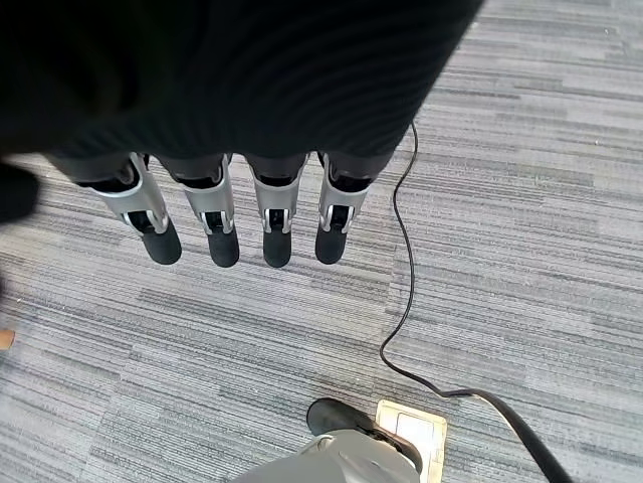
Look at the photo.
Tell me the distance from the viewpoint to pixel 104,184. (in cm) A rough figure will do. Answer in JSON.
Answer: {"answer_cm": 9}
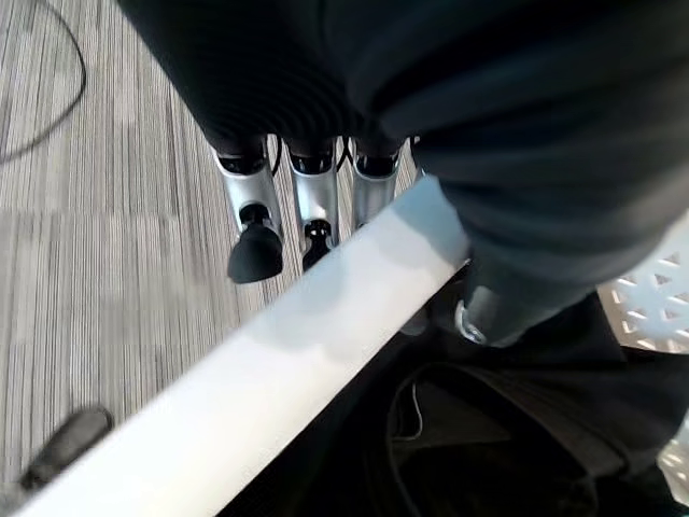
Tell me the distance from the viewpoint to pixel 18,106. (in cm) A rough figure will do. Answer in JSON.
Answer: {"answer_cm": 60}
